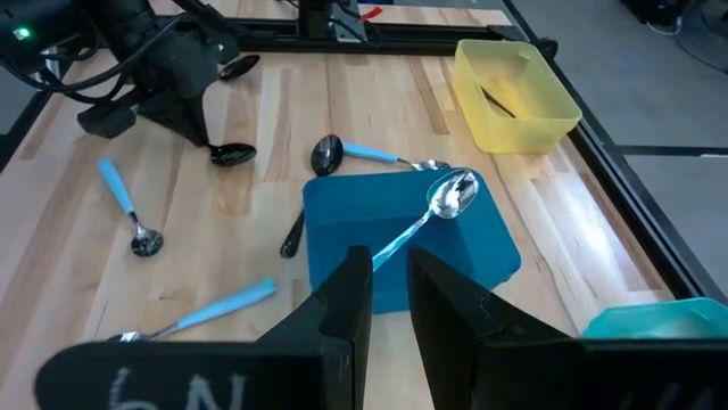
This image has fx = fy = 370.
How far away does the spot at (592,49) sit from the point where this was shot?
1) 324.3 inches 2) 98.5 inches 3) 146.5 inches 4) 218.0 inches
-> 2)
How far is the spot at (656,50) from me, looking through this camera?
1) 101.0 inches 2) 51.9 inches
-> 1)
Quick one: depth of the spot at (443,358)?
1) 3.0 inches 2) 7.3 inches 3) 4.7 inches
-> 1)
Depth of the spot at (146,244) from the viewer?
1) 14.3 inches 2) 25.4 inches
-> 1)
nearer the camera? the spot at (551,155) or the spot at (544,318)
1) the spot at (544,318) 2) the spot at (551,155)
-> 1)
